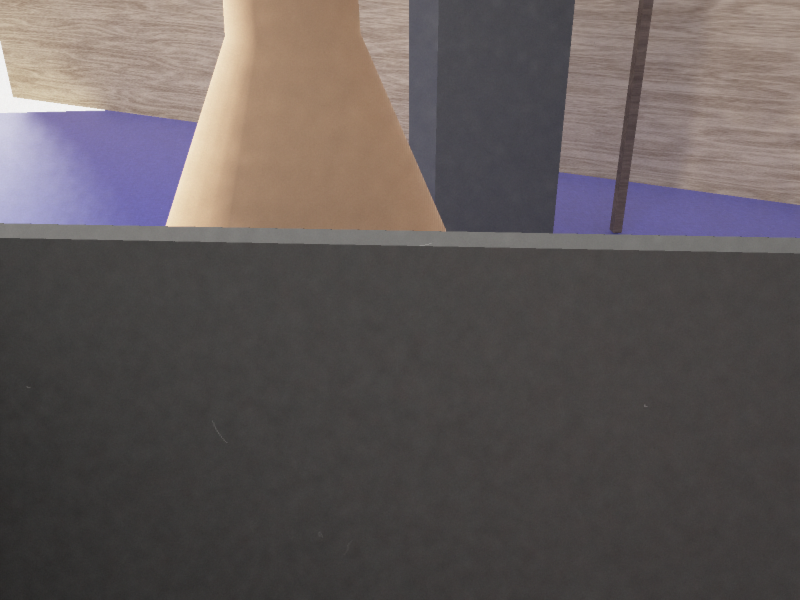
<question>Depth of the spot at pixel 8,429 from the viewer? In centimeters, please.</question>
<answer>11.7 cm</answer>
<question>Depth of the spot at pixel 347,404 from the viewer? In centimeters, please.</question>
<answer>11.1 cm</answer>
<question>Depth of the spot at pixel 281,382 from the viewer? In centimeters, please.</question>
<answer>11.0 cm</answer>
<question>Depth of the spot at pixel 160,497 from the viewer? In centimeters, please.</question>
<answer>12.1 cm</answer>
<question>Depth of the spot at pixel 486,18 from the viewer? In centimeters, please.</question>
<answer>172.4 cm</answer>
<question>Depth of the spot at pixel 771,229 from the viewer? In centimeters, please.</question>
<answer>256.6 cm</answer>
<question>Depth to the spot at pixel 427,530, please. In centimeters, please.</question>
<answer>12.1 cm</answer>
